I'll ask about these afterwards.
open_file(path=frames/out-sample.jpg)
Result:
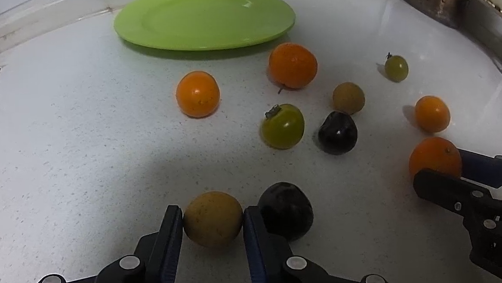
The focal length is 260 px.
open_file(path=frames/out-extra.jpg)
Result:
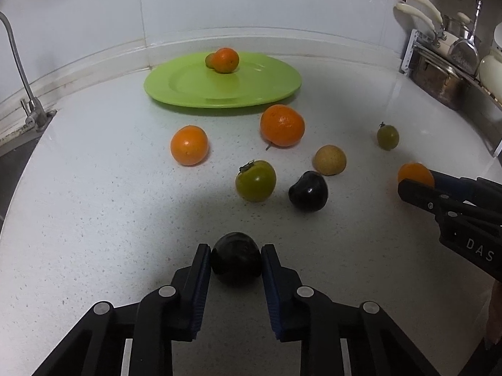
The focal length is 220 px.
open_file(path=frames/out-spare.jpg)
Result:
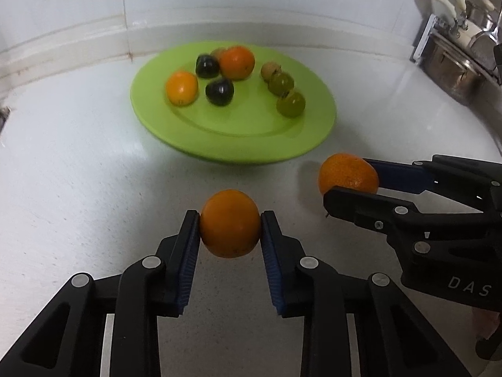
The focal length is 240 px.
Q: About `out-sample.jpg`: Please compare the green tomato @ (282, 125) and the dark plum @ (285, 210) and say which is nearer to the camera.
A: dark plum
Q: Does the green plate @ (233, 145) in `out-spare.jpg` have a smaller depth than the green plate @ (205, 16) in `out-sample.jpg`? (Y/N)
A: Y
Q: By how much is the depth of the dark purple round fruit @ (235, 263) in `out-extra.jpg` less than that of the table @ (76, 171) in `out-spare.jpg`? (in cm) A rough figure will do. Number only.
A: 7
